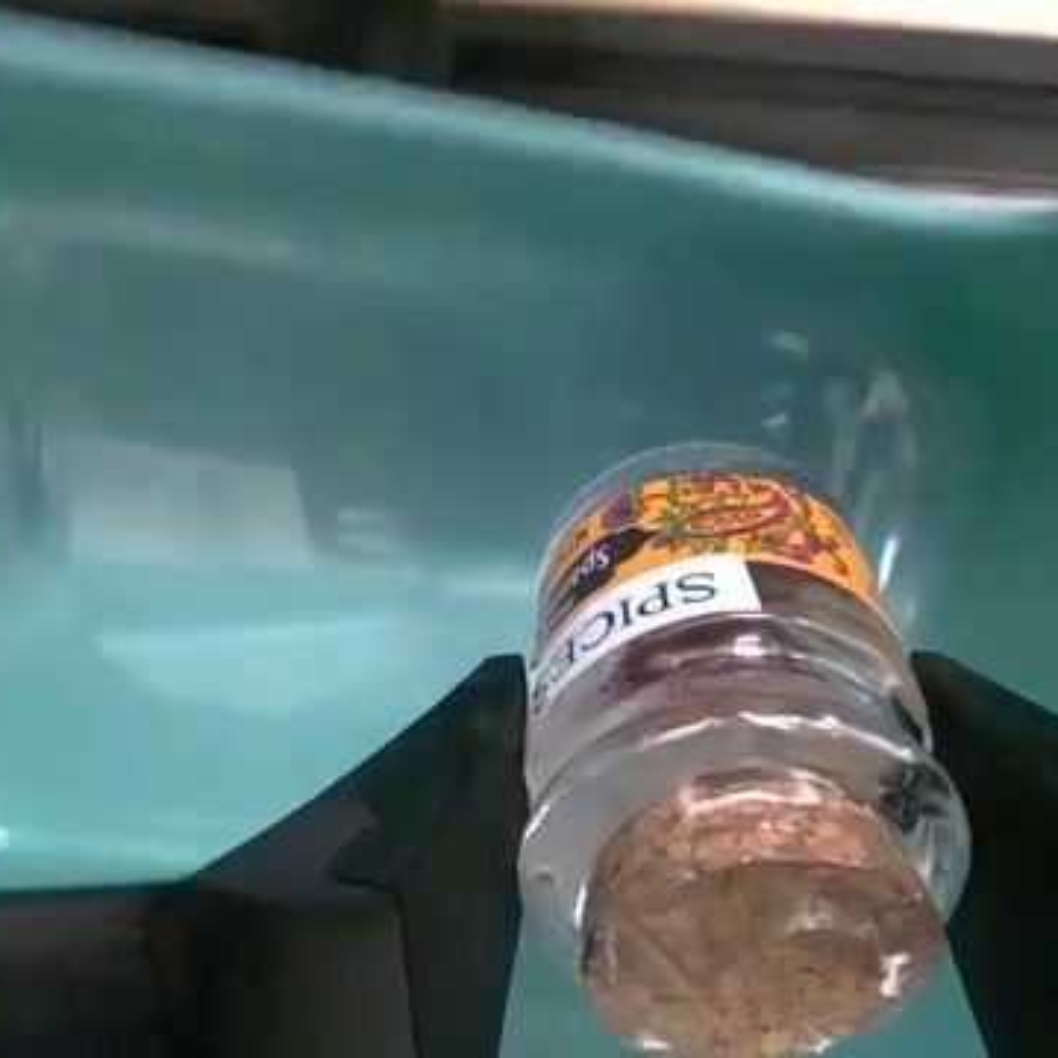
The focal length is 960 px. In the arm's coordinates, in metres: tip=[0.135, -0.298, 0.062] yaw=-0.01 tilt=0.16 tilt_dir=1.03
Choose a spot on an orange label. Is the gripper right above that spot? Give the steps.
Orange label: at (753, 524)
Where the gripper would land: (727, 692)
Offset right in the picture ≈ 0.000 m
Offset up in the picture ≈ 0.022 m
Picture right, in the arm's axes = (cos(yaw), sin(yaw)) = (cos(-0.01), sin(-0.01)) = (1.000, -0.010)
Picture up, in the arm's axes = (-sin(yaw), cos(yaw)) = (0.010, 1.000)
Move = offset right × picture right + offset up × picture up = 0.000 × (1.000, -0.010) + 0.022 × (0.010, 1.000) = (0.000, 0.022) m
New position = tip + move = (0.135, -0.298) + (0.000, 0.022) = (0.135, -0.276) m
Distance to move = √(0.000² + 0.022²) = 0.022 m
Lined up (within 0.02 m)? 0.022 ≥ 0.02, so no
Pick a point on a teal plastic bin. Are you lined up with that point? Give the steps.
Teal plastic bin: at (207, 442)
Where the gripper would land: (727, 692)
Offset right in the picture ≈ -0.077 m
Offset up in the picture ≈ 0.021 m
Picture right, in the arm's axes = (cos(yaw), sin(yaw)) = (cos(-0.01), sin(-0.01)) = (1.000, -0.010)
Picture up, in the arm's axes = (-sin(yaw), cos(yaw)) = (0.010, 1.000)
Move = offset right × picture right + offset up × picture up = -0.077 × (1.000, -0.010) + 0.021 × (0.010, 1.000) = (-0.077, 0.022) m
New position = tip + move = (0.135, -0.298) + (-0.077, 0.022) = (0.058, -0.276) m
Distance to move = √((-0.077)² + 0.022²) = 0.080 m
Lined up (within 0.02 m)? 0.080 ≥ 0.02, so no
